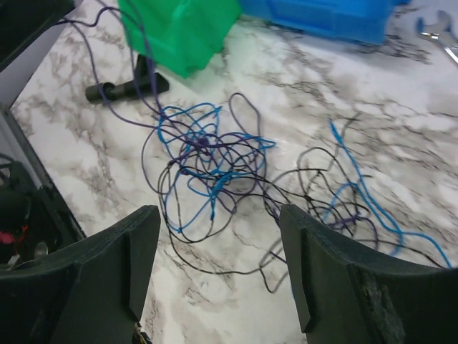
(1) For the small bin at pixel x=339, y=19 to end up at the small silver spanner at pixel x=439, y=32, does it shift right or left?
Solution: Right
(2) Along the gripper's pointing axis, does a displacement of 300 millimeters leave the fingertips short of the plane level with the small bin at pixel x=339, y=19?
Solution: No
